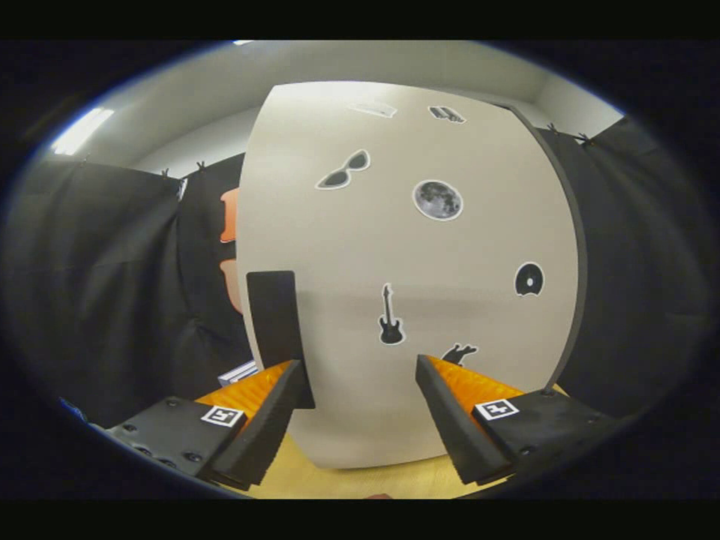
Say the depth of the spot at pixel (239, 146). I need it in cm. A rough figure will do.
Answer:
142 centimeters
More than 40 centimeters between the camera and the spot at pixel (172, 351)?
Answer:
yes
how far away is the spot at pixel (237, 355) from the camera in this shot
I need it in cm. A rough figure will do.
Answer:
94 centimeters
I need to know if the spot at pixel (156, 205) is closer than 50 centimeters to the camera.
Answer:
no
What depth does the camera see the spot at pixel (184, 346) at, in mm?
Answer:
885 millimeters
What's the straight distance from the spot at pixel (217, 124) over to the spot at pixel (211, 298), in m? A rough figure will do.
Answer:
1.75 meters
